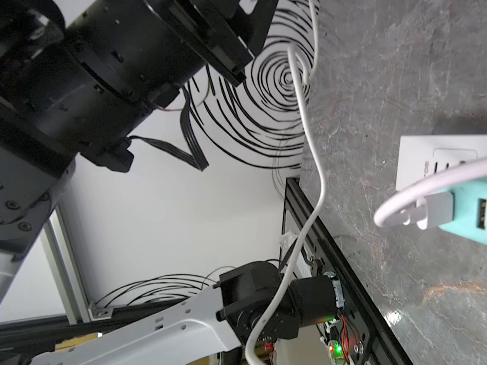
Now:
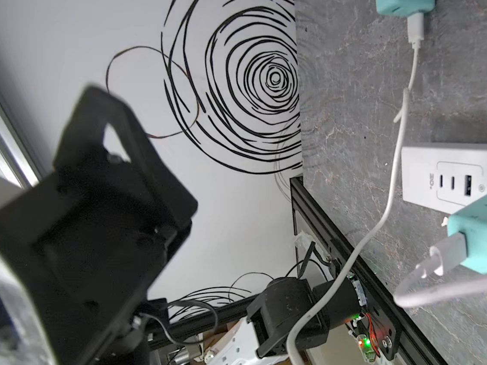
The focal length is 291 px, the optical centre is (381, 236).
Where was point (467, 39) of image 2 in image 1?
[474, 42]
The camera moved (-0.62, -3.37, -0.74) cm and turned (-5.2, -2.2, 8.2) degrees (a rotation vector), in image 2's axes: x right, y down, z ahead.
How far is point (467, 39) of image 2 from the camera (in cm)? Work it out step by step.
In image 1: (474, 42)
Lens distortion: small, but non-square pixels can throw off triangulation
Depth by eye ≈ 21.9 cm
